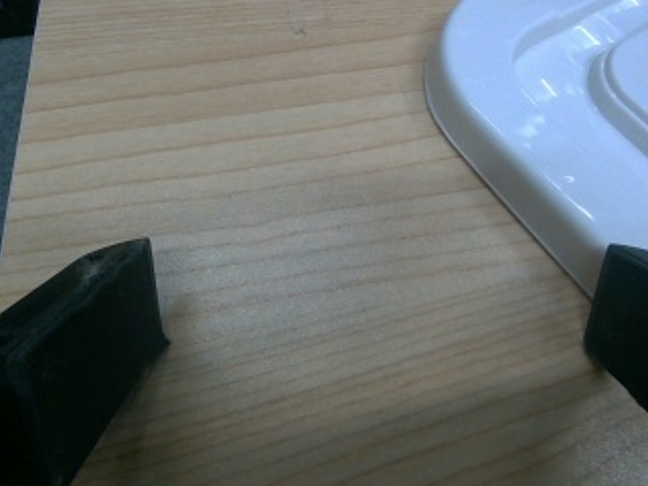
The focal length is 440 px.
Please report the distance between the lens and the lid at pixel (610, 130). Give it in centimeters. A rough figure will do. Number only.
12
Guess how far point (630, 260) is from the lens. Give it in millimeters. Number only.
71
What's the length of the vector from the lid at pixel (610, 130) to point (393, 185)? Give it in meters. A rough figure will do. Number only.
0.06
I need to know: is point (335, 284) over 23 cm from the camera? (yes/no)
No.
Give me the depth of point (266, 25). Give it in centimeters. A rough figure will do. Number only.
14
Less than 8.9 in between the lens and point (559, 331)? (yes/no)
Yes.
